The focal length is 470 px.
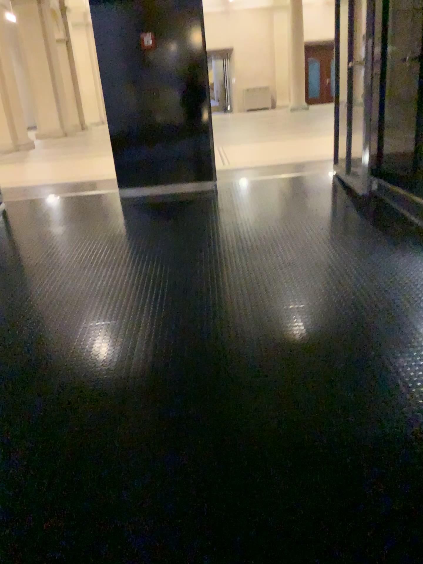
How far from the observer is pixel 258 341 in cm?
229

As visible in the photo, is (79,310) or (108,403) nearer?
(108,403)

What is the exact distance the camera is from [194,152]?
4.87m

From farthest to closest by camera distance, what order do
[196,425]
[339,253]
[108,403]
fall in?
[339,253]
[108,403]
[196,425]

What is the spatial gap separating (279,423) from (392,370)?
60 centimetres

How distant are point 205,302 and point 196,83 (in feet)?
9.39

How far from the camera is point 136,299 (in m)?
2.77

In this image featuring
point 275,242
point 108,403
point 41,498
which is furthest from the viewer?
point 275,242

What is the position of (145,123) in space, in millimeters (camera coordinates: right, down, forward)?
(-667, -1561, 4801)

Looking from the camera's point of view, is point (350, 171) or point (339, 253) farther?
point (350, 171)

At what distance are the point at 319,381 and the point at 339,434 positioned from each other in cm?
33

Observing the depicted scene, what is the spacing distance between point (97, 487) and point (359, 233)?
267 cm

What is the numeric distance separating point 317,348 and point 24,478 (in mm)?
1334

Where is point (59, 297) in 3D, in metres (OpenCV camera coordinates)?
(-0.91, 0.13, 2.83)

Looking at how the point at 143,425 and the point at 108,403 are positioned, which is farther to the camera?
the point at 108,403

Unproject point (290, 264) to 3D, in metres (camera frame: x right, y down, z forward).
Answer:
(0.54, -0.08, 3.13)

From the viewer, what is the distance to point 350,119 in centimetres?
395

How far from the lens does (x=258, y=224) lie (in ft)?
12.8

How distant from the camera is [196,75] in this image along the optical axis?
463 centimetres

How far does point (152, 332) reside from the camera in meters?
2.42

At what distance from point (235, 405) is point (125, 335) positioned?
31.5 inches

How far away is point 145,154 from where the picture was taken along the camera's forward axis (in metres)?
4.93

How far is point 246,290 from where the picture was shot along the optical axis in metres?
2.79
